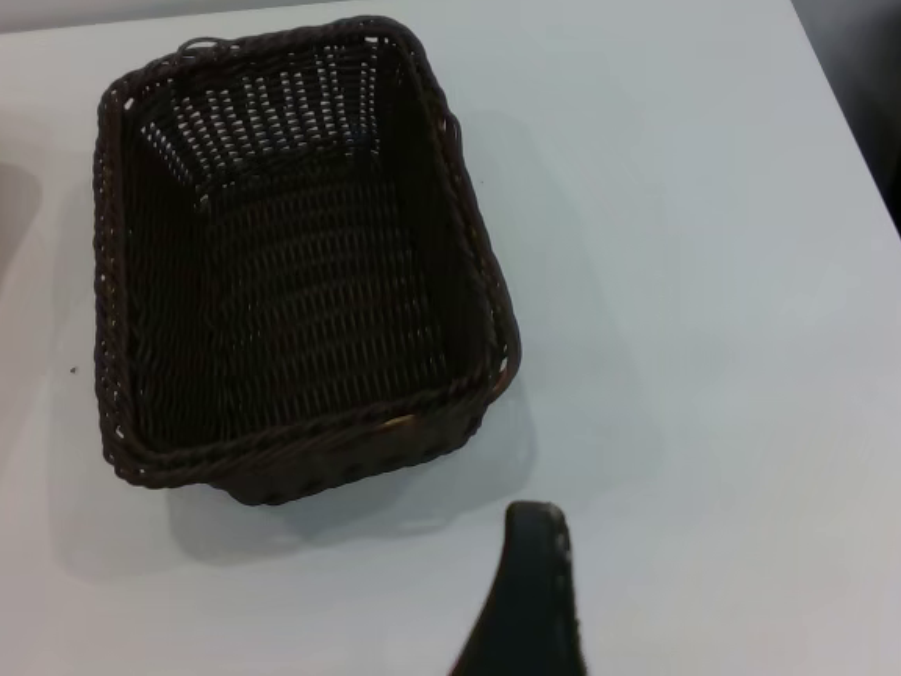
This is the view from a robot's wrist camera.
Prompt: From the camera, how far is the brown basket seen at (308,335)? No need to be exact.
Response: Looks like 0.60m.

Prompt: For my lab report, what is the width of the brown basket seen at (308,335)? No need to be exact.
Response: roughly 0.21m

